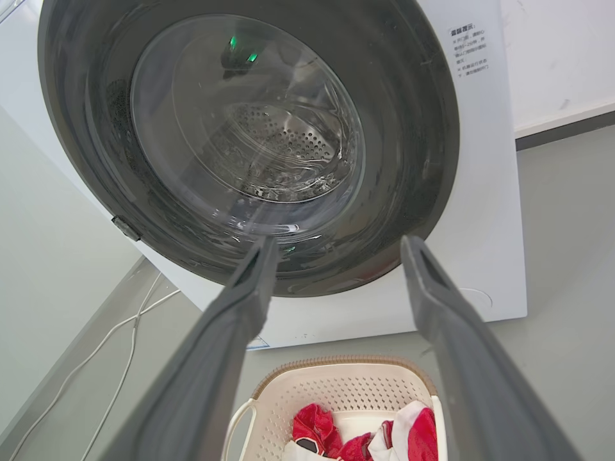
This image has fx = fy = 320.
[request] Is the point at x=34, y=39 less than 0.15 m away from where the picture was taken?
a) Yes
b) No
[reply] b
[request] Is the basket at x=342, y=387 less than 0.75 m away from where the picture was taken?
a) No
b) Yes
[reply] b
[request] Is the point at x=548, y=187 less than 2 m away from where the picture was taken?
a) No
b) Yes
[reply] b
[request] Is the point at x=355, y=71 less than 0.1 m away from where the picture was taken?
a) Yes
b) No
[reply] b
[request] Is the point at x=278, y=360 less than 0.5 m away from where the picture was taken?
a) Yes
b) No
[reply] b
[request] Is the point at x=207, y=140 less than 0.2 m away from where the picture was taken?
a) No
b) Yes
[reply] a
